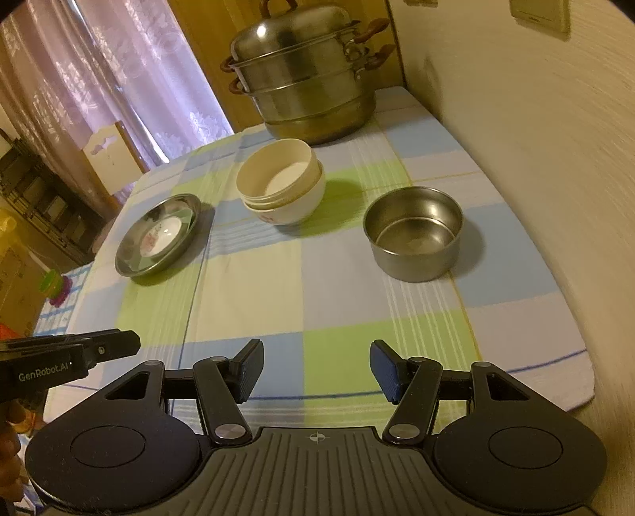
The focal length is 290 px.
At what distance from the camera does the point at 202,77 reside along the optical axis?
131.9 cm

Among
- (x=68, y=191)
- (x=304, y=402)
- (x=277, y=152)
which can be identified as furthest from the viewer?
(x=68, y=191)

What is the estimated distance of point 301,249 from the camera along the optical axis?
403 mm

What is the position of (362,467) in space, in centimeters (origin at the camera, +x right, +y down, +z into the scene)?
(0.9, 3.6, 4.7)

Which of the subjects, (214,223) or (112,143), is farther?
(112,143)

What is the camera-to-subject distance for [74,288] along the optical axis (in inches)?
44.56

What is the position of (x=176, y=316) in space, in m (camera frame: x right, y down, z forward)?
(-0.205, 0.061, 0.404)

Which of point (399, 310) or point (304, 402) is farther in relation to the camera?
point (399, 310)

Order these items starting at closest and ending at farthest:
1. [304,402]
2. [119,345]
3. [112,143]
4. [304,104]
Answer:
1. [119,345]
2. [304,402]
3. [304,104]
4. [112,143]

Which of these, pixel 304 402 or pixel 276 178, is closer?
pixel 304 402

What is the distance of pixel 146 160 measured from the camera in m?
1.576

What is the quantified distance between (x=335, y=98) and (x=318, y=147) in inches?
4.46

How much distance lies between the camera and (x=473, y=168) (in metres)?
0.397

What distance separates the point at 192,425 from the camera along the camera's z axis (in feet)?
0.868

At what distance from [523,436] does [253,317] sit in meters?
0.336

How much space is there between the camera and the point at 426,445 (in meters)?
0.054

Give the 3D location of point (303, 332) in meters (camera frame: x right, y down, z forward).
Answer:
(-0.014, 0.063, 0.325)

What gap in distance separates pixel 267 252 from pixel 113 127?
4.860 feet

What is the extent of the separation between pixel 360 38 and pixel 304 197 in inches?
12.32

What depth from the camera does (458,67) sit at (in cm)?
34.7

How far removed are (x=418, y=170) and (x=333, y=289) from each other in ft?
0.812

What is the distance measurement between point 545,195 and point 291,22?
479 mm

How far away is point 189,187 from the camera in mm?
650
